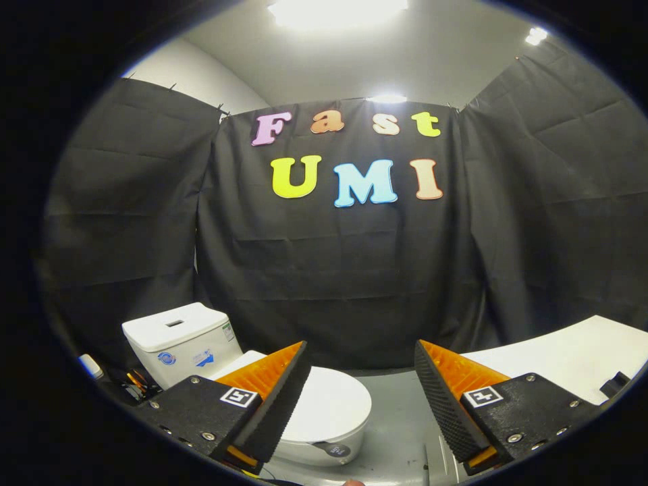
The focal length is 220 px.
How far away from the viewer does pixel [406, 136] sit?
117.3 centimeters
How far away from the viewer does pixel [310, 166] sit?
123.1 centimeters
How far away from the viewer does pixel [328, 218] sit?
114.5 centimeters
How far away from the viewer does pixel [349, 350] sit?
102.3 centimeters
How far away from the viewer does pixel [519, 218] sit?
67.9 centimeters
